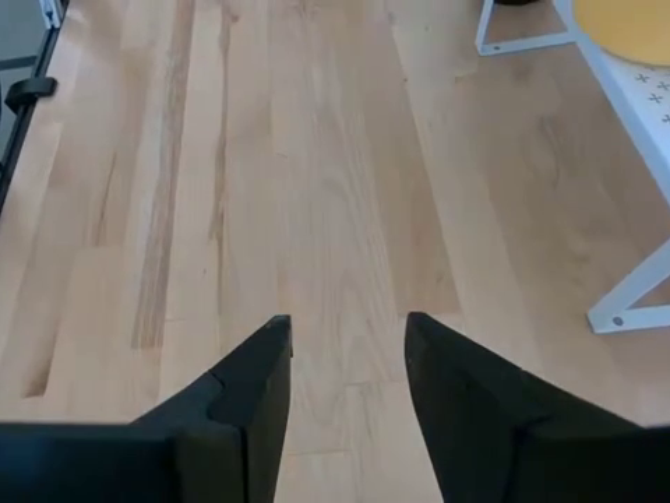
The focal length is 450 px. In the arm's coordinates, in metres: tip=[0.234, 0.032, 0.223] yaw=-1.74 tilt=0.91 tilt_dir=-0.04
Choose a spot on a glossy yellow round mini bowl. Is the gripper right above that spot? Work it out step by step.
Glossy yellow round mini bowl: at (656, 32)
Where the gripper would land: (374, 456)
Error right in the picture ≈ 0.162 m
Error up in the picture ≈ 0.175 m
Picture right, in the arm's axes = (cos(yaw), sin(yaw)) = (cos(-1.74), sin(-1.74)) = (-0.168, -0.986)
Picture up, in the arm's axes = (-sin(yaw), cos(yaw)) = (0.986, -0.168)
Move = error right × picture right + error up × picture up = 0.162 × (-0.168, -0.986) + 0.175 × (0.986, -0.168) = (0.145, -0.189) m
Goal = tip + move = (0.234, 0.032) + (0.145, -0.189) = (0.379, -0.157) m
Distance to move = √(0.145² + (-0.189)²) = 0.238 m
Lined up (within 0.02 m)? 0.238 ≥ 0.02, so no
